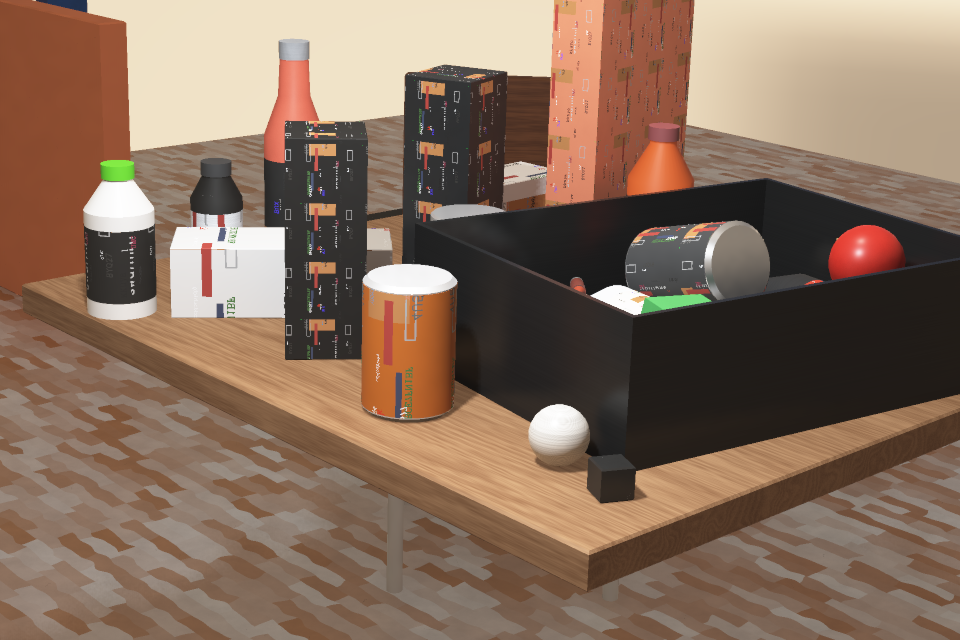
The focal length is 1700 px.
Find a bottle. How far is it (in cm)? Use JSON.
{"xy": [120, 247], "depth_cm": 153.1}
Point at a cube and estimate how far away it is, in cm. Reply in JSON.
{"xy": [611, 478], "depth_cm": 118.4}
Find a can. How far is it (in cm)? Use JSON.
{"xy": [408, 342], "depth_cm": 130.2}
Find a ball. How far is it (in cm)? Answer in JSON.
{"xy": [559, 435], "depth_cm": 122.6}
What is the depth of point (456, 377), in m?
1.421
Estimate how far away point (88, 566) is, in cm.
304.1
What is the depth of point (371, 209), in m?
5.624
